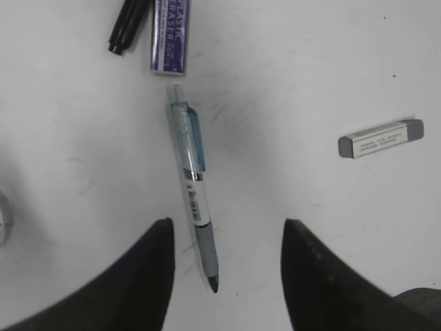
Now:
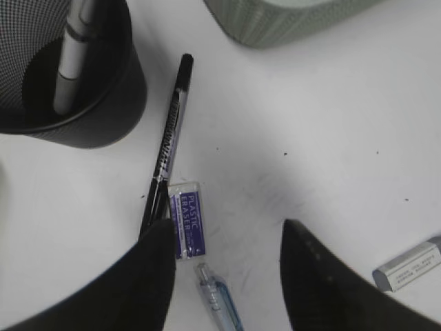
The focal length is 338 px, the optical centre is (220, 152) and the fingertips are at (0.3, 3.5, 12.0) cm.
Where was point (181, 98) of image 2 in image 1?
out of view
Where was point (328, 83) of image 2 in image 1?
out of view
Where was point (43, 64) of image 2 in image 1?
out of view
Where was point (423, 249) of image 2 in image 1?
[392, 126]
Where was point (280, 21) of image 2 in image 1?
out of view
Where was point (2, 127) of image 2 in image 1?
out of view
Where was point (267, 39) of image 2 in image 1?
out of view
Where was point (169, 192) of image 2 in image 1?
out of view
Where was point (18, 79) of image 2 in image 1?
out of view
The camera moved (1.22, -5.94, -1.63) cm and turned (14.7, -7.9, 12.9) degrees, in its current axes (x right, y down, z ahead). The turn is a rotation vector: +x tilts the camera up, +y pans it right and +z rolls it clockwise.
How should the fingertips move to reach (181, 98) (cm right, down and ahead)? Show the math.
Same point in image 1: out of view, so can't triangulate
Depth by eye ≈ 23.5 cm
Right of the camera = (x - centre x) * depth / focal length = (181 - 220) * 23.5 / 338 = -2.7 cm
Down from the camera = (y - centre y) * depth / focal length = (98 - 152) * 23.5 / 338 = -3.8 cm
From the fingertips = (right, down, depth) - fingertips = (-2.7, -3.8, 23.5) - (0.3, 3.5, 12.0) = (-3.0, -7.3, 11.5) cm
Between the fingers? no
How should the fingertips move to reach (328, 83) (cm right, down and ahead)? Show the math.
Same point in image 1: out of view, so can't triangulate
Depth by eye ≈ 25.6 cm
Right of the camera = (x - centre x) * depth / focal length = (328 - 220) * 25.6 / 338 = 8.2 cm
Down from the camera = (y - centre y) * depth / focal length = (83 - 152) * 25.6 / 338 = -5.2 cm
From the fingertips = (right, down, depth) - fingertips = (8.2, -5.2, 25.6) - (0.3, 3.5, 12.0) = (7.9, -8.7, 13.6) cm
Between the fingers? no
